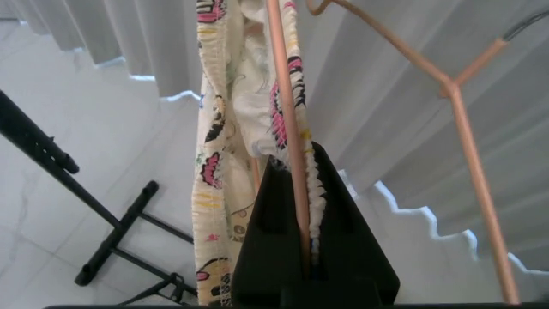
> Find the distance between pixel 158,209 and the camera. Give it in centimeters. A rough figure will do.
About 105 cm.
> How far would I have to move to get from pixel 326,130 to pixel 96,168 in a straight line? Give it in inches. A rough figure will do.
About 36 in.
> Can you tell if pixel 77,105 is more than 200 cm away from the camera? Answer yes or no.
No.
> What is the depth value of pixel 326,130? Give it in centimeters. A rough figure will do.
About 105 cm.
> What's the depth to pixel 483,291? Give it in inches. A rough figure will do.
About 43 in.
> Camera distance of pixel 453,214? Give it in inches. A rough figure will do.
About 41 in.
